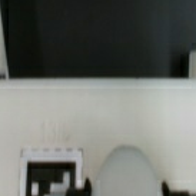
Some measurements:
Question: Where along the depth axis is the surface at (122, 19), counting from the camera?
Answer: Approx. 8.6 inches.

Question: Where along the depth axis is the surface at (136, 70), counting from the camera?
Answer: Approx. 8.7 inches.

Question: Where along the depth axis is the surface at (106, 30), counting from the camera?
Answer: Approx. 8.7 inches.

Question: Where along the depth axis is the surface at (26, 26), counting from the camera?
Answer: Approx. 9.0 inches.

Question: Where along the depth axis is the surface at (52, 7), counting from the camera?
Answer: Approx. 8.9 inches.

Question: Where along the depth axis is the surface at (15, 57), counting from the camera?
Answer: Approx. 9.1 inches.

